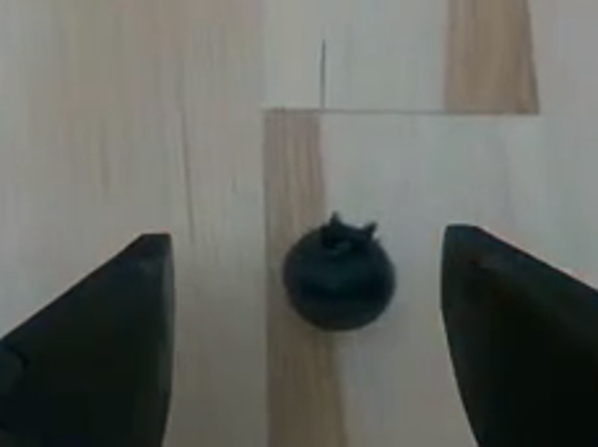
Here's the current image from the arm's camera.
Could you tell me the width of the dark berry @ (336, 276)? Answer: 0.015 m.
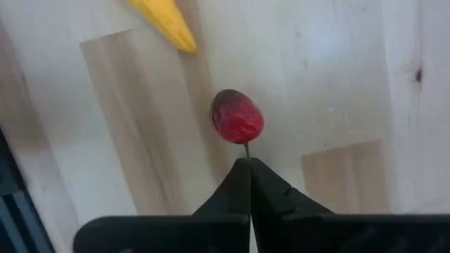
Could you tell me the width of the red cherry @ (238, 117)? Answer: 0.024 m.
